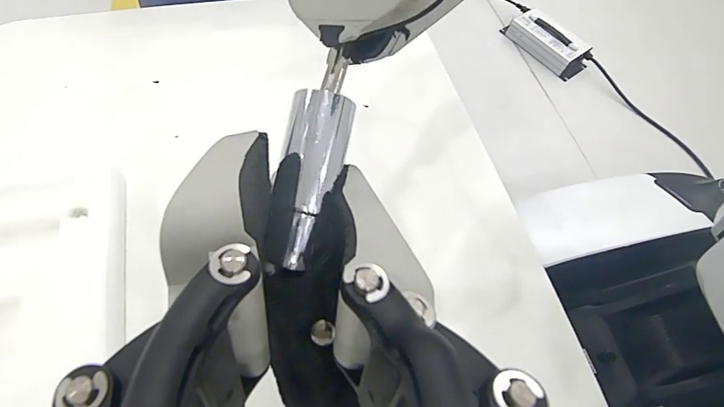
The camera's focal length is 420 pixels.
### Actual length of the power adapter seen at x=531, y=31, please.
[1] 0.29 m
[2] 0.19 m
1

